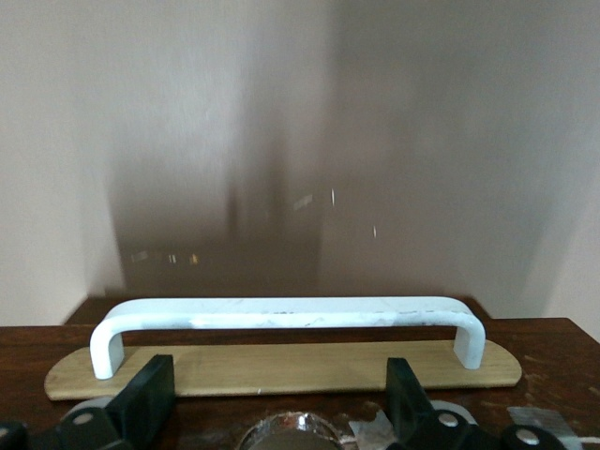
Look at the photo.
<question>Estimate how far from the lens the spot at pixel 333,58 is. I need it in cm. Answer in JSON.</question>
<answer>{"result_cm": 25.0}</answer>
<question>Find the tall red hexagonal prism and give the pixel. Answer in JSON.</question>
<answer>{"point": null}</answer>
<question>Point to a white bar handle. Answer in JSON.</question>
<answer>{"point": [285, 314]}</answer>
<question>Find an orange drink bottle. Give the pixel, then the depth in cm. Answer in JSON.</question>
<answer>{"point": null, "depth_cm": null}</answer>
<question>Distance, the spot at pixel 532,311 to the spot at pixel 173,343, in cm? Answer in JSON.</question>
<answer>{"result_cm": 32.6}</answer>
